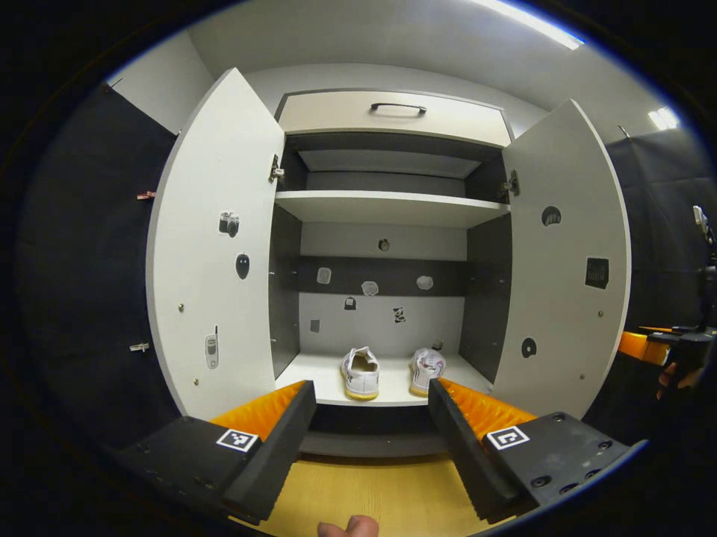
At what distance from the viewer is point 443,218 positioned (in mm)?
545

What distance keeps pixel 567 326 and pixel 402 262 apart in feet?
1.640

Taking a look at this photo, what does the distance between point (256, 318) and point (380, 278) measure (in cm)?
40.3

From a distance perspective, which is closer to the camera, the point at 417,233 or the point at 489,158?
the point at 489,158

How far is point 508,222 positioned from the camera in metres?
0.413

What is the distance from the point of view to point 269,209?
0.397 metres

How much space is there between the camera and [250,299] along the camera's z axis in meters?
0.345

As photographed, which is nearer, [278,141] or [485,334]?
[278,141]

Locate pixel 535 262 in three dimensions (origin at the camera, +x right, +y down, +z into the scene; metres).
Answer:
(0.290, -0.012, 0.316)

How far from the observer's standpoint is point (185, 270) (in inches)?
7.76

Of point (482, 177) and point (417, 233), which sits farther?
point (417, 233)

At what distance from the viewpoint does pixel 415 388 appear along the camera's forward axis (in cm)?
42.5

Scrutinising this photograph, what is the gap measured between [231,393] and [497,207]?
58.8 centimetres

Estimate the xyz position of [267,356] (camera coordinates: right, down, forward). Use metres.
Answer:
(-0.171, 0.186, 0.395)

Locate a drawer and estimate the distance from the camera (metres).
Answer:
(396, 115), 0.399 metres

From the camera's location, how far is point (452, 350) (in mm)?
672

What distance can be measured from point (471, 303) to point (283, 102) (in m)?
0.763

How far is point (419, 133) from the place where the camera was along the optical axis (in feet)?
1.319
